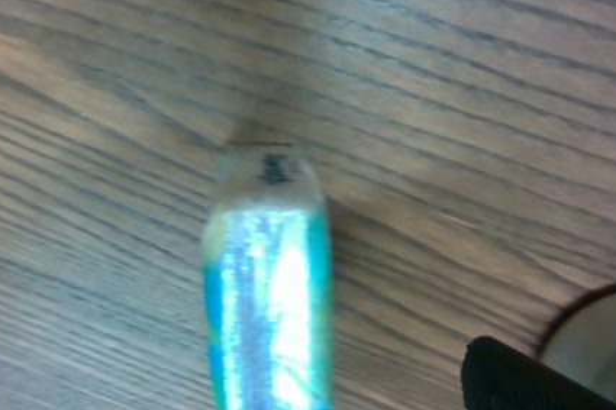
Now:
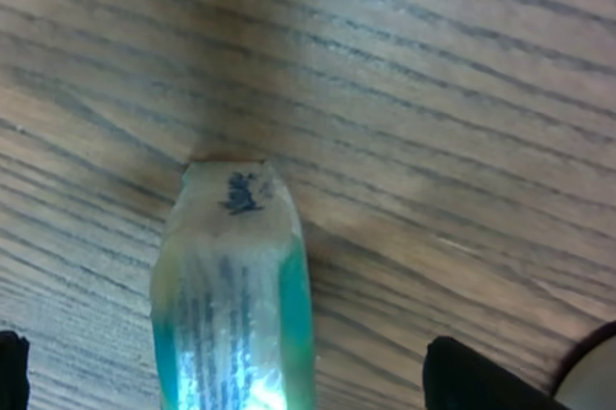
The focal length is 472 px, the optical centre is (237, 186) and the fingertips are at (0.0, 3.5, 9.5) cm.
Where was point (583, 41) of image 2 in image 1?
[569, 43]
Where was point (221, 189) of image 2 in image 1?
[256, 165]
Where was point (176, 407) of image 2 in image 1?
[221, 337]
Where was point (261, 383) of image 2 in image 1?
[290, 318]
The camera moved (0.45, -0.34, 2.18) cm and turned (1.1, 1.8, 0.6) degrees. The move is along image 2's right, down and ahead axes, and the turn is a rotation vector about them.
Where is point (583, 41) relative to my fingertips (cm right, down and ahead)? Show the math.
In image 1: (569, 43)
Lens distortion: small
Without the rotation = (569, 43) rotated by (-1.1, -1.8, -0.6) degrees = (544, 52)
Disparity in x = 544 - 583 = -39 px
Pixels from centre = 544 - 237 = 307 px
Depth = (focal length × move right - pixels from centre × move ahead) / disparity = (472 × 0.45 - 307 × 2.18) / (-39) = (212.4 - 669.26) / (-39) = -456.86 / (-39) = 11.7 cm
Right of the camera ≈ 8.7 cm
Down from the camera ≈ -3.7 cm
From the fingertips = (right, down, depth) - fingertips = (8.7, -3.7, 11.7) - (0.0, 3.5, 9.5) = (8.7, -7.2, 2.2) cm
Between the fingers? no
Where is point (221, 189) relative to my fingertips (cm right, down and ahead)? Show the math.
In image 1: (256, 165)
Lens distortion: small
Without the rotation = (256, 165) rotated by (-1.1, -1.8, -0.6) degrees = (241, 174)
Disparity in x = 241 - 221 = 20 px
Pixels from centre = 241 - 237 = 4 px
Depth = (focal length × move right - pixels from centre × move ahead) / disparity = (472 × 0.45 - 4 × 2.18) / 20 = (212.4 - 8.72) / 20 = 203.68 / 20 = 10.2 cm
Right of the camera = (x - centre x) × depth / focal length = (221 - 237) × 10.2 / 472 = -0.3 cm
Down from the camera = (y - centre y) × depth / focal length = (189 - 186) × 10.2 / 472 = 0.1 cm
From the fingertips = (right, down, depth) - fingertips = (-0.3, 0.1, 10.2) - (0.0, 3.5, 9.5) = (-0.3, -3.4, 0.7) cm
Between the fingers? no
